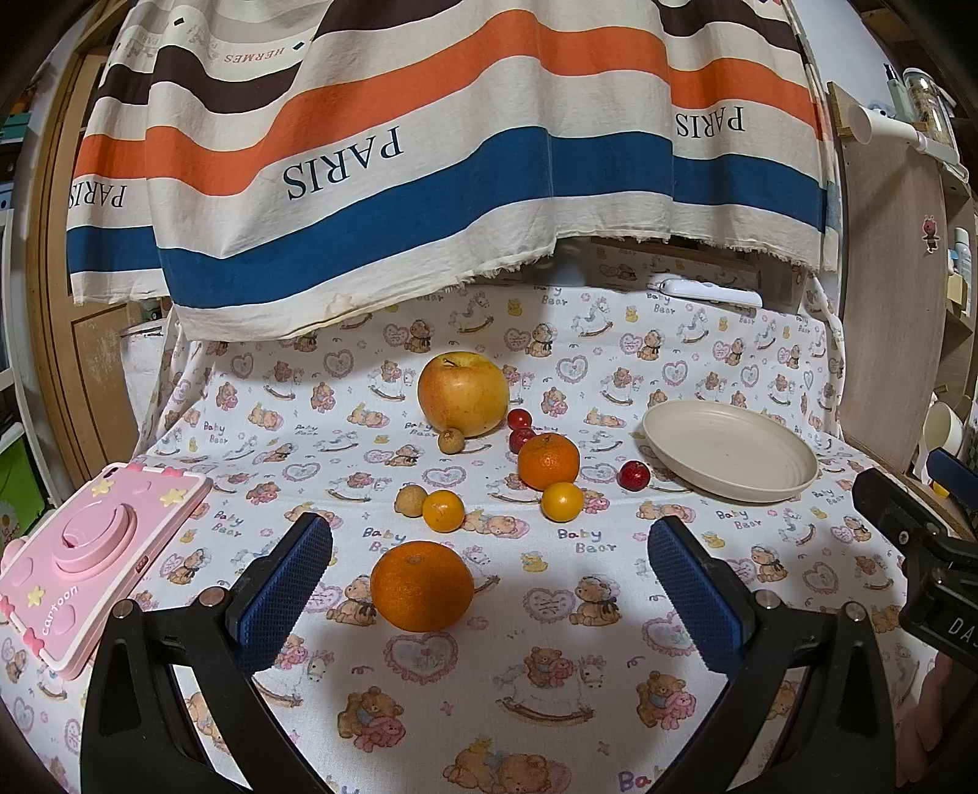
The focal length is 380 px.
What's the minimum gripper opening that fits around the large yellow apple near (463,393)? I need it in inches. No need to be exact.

About 3 in across.

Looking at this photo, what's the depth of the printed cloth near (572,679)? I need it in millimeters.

Close to 139 mm.

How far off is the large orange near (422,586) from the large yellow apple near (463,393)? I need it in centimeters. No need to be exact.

Looks like 20 cm.

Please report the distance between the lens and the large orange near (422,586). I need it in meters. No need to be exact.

About 0.16 m.

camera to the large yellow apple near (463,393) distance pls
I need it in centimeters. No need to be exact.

The large yellow apple near (463,393) sits about 33 cm away.

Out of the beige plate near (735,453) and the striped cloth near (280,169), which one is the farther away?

The beige plate is further.

